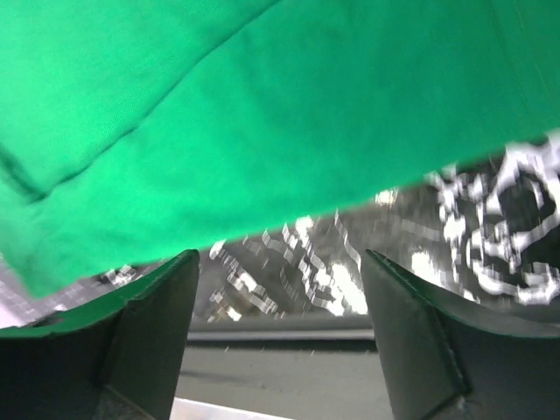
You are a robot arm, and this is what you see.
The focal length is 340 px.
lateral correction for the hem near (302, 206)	Right
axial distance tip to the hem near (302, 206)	4.3 cm
